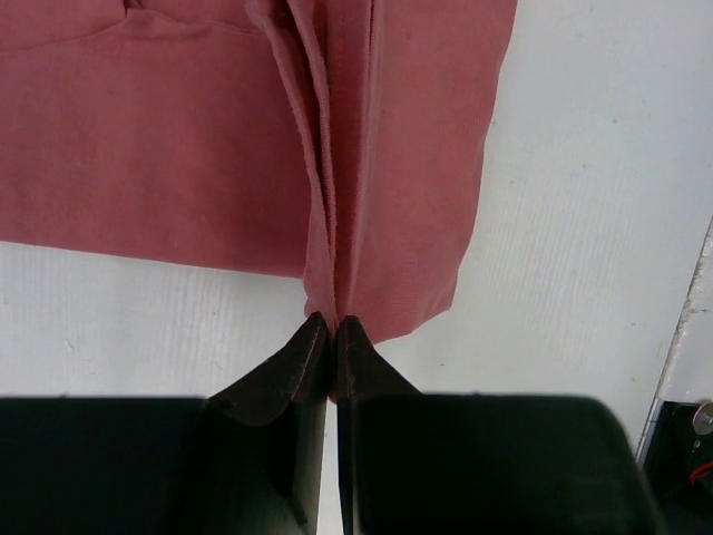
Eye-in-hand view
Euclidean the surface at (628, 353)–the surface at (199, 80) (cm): 35
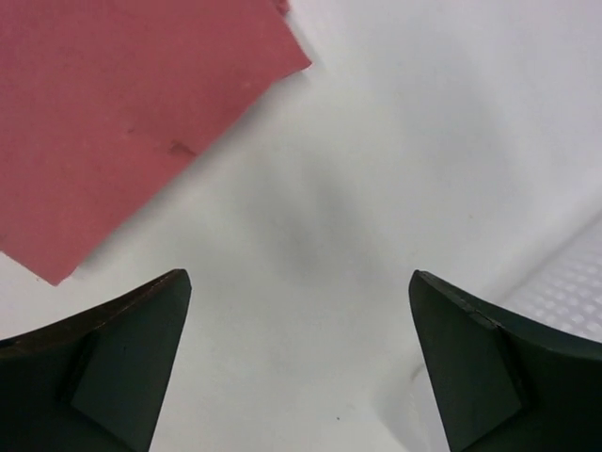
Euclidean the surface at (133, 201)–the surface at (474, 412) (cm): 20
